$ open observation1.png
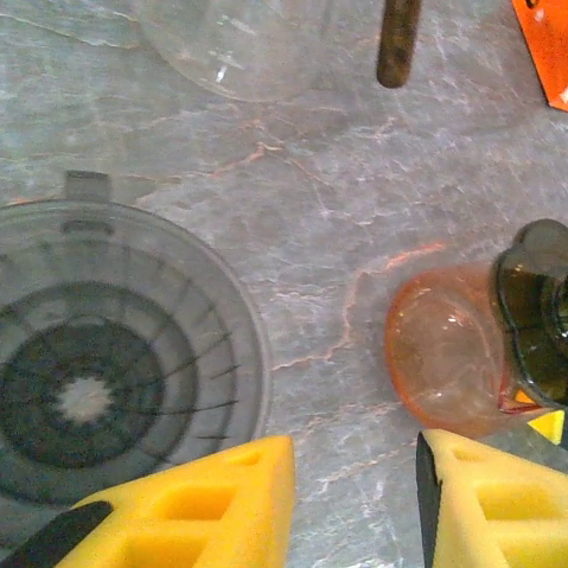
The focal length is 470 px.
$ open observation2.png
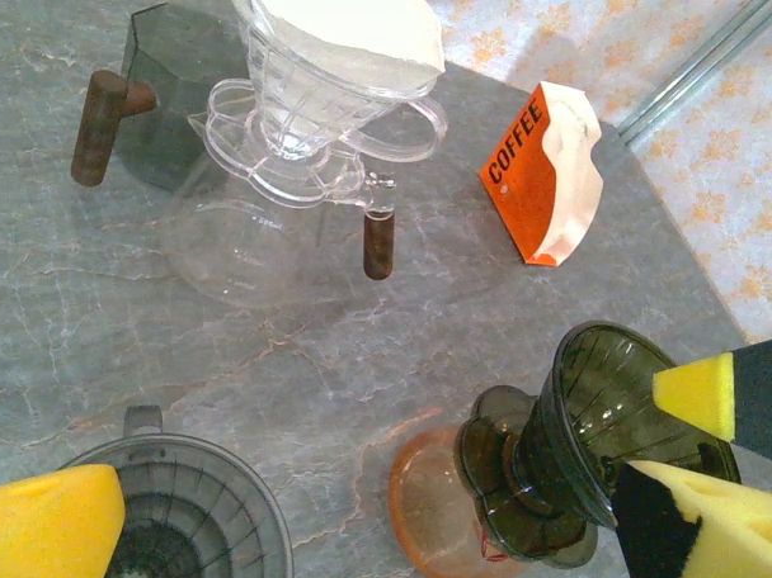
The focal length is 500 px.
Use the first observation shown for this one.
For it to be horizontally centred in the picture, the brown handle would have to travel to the left.
